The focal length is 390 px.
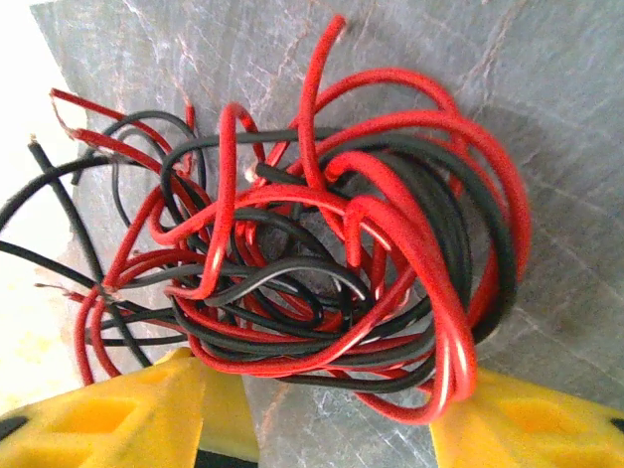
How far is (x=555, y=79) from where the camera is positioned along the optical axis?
6.9 cm

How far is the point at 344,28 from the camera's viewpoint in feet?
0.323

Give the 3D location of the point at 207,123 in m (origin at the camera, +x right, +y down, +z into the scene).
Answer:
(-0.042, -0.044, 0.156)

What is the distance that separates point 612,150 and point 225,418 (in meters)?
0.128

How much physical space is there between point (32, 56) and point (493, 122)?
1.181ft

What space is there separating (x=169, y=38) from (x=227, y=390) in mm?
142

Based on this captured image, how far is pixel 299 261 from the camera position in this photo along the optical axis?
3.73 inches

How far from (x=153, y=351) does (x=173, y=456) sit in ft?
0.724

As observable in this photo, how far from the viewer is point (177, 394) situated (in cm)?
7.8

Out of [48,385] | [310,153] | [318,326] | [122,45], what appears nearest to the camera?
[310,153]

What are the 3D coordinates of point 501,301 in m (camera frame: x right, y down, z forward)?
(0.036, 0.013, 0.074)

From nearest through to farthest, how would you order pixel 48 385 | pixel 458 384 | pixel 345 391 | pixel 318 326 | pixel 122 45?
1. pixel 458 384
2. pixel 318 326
3. pixel 345 391
4. pixel 122 45
5. pixel 48 385

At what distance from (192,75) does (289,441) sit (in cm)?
16.2

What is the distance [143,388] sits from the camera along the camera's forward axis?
75 mm

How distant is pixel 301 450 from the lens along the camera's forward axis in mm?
167

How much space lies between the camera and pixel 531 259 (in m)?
0.080

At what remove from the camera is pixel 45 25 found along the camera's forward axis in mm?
271

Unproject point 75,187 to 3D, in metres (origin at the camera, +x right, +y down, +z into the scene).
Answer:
(-0.191, -0.038, 0.311)

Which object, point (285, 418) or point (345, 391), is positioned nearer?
point (345, 391)

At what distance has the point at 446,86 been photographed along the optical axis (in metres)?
0.084

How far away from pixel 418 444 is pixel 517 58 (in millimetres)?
107

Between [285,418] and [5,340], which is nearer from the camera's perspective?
[285,418]

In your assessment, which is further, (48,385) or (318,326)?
(48,385)
